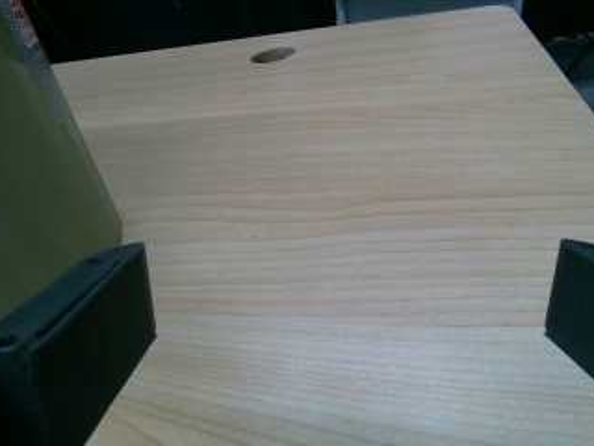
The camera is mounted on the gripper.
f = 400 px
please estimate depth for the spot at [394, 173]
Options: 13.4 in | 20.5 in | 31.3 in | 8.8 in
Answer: 8.8 in
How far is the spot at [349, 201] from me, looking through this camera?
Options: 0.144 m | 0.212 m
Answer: 0.212 m
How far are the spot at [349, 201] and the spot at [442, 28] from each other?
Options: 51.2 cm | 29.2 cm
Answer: 29.2 cm
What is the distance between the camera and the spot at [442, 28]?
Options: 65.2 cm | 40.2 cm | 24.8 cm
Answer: 40.2 cm
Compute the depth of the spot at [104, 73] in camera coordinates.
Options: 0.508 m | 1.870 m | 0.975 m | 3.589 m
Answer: 0.508 m
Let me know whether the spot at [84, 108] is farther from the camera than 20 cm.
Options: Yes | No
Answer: Yes
